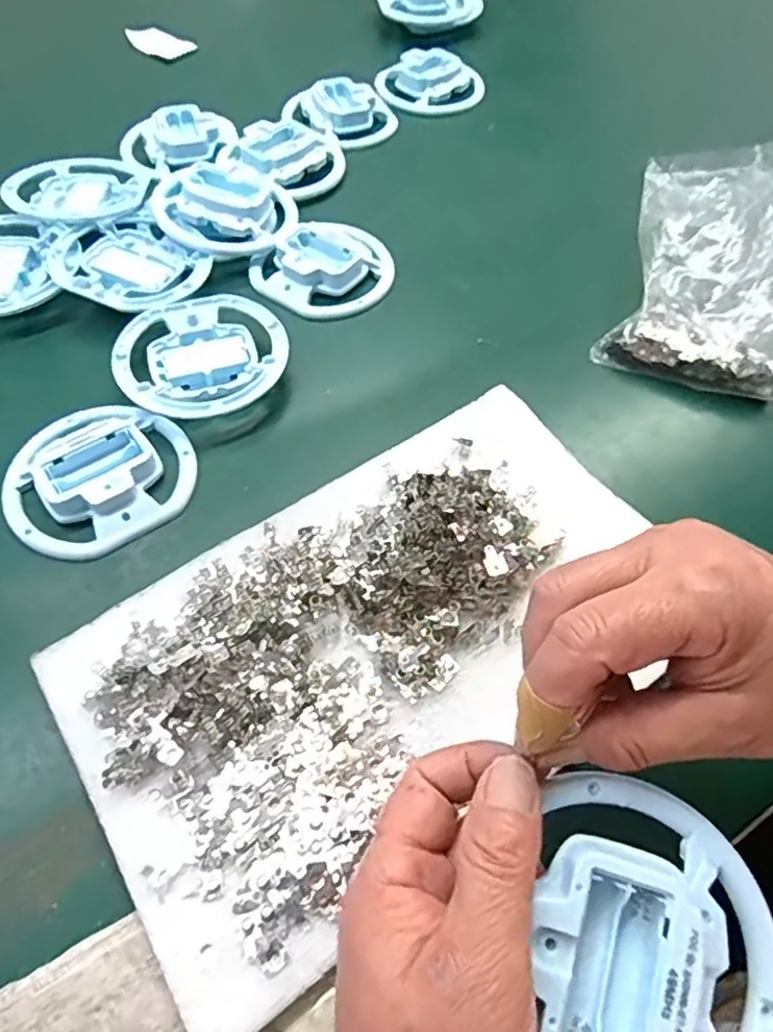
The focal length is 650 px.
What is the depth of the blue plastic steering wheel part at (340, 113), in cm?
58.7
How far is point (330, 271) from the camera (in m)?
0.460
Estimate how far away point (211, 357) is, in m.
0.403
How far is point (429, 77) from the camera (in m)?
0.618
